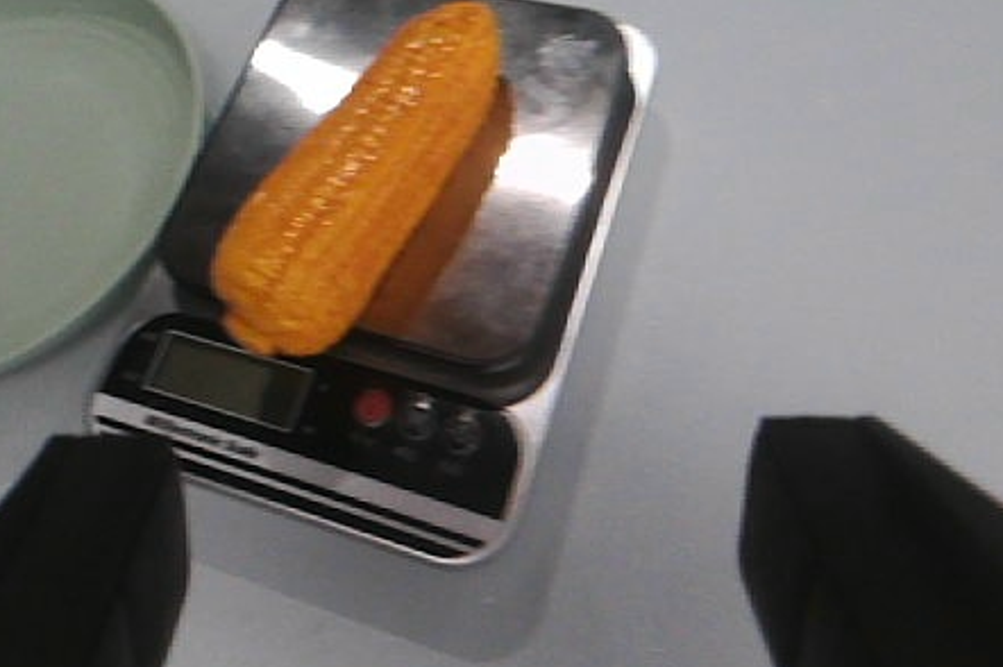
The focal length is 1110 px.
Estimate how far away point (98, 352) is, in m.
0.40
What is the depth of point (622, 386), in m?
0.36
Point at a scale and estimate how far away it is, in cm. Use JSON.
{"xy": [395, 438], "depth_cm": 33.9}
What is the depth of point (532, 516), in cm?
34.4
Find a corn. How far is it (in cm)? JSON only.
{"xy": [305, 250], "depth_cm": 31.7}
